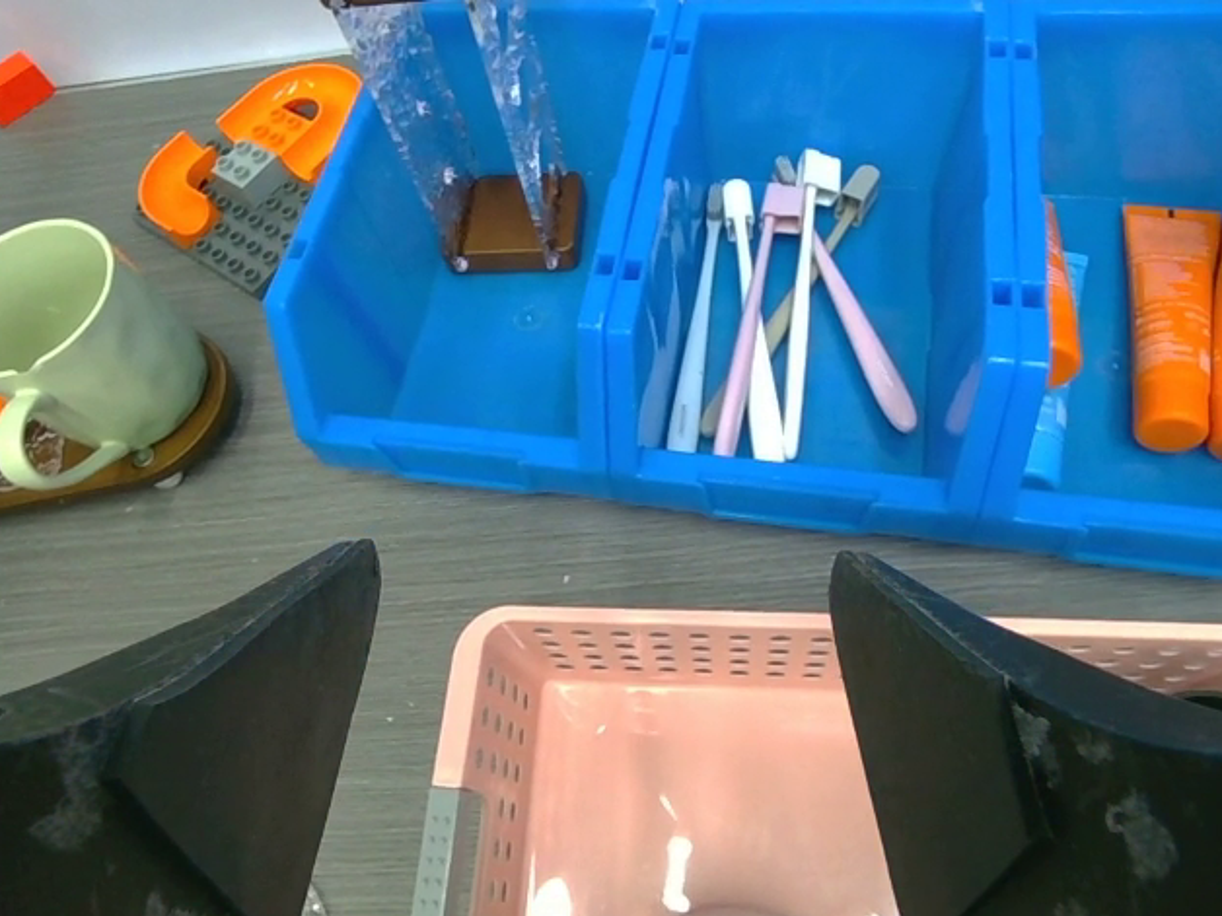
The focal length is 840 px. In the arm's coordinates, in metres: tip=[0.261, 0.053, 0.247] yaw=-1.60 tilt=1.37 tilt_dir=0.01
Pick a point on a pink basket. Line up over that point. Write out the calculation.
Pink basket: pixel (652, 786)
Spot straight below the gripper: (691, 767)
Offset right in the picture ~ -0.017 m
Offset up in the picture ~ -0.008 m
Picture right, in the arm's axes = (cos(yaw), sin(yaw)) = (cos(-1.60), sin(-1.60)) = (-0.029, -1.000)
Picture up, in the arm's axes = (-sin(yaw), cos(yaw)) = (1.000, -0.029)
Move = offset right * picture right + offset up * picture up = -0.017 * (-0.029, -1.000) + (-0.008) * (1.000, -0.029) = (-0.008, 0.017) m
Target = tip + move = (0.261, 0.053) + (-0.008, 0.017) = (0.253, 0.070) m
Length of the move = sqrt((-0.008)**2 + 0.017**2) = 0.019 m
Lined up before moving (within 0.02 m)? 0.019 < 0.02, so yes
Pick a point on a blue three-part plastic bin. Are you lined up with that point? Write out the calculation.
Blue three-part plastic bin: pixel (473, 380)
Spot straight below the gripper: (691, 767)
Offset right in the picture ~ -0.111 m
Offset up in the picture ~ 0.203 m
Picture right, in the arm's axes = (cos(yaw), sin(yaw)) = (cos(-1.60), sin(-1.60)) = (-0.029, -1.000)
Picture up, in the arm's axes = (-sin(yaw), cos(yaw)) = (1.000, -0.029)
Move = offset right * picture right + offset up * picture up = -0.111 * (-0.029, -1.000) + 0.203 * (1.000, -0.029) = (0.206, 0.105) m
Target = tip + move = (0.261, 0.053) + (0.206, 0.105) = (0.467, 0.158) m
Length of the move = sqrt(0.206**2 + 0.105**2) = 0.231 m
Lined up (within 0.02 m)? 0.231 >= 0.02, so no
